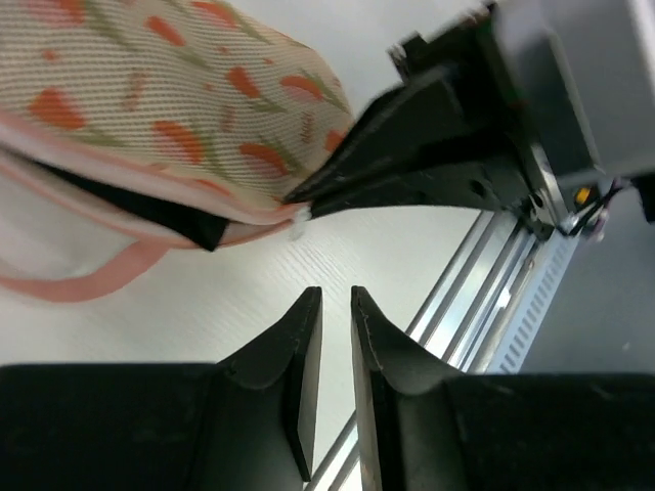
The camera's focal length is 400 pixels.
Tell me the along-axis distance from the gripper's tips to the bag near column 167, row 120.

approximately 96 mm

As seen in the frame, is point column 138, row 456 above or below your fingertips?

below

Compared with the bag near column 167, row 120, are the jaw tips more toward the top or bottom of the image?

bottom

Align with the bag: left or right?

left

